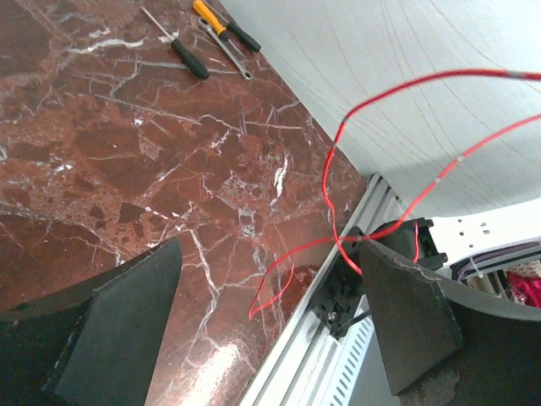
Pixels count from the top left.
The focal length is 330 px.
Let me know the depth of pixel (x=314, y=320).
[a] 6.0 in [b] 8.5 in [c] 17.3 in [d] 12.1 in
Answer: c
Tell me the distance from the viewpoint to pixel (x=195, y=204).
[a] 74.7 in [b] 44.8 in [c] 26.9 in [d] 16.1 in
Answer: d
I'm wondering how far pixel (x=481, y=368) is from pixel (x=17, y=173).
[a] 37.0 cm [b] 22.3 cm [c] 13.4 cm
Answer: a
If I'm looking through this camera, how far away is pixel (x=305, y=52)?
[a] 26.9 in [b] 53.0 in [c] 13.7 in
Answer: a
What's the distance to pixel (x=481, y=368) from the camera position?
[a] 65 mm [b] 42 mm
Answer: a
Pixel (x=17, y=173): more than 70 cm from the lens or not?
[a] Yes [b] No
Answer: b
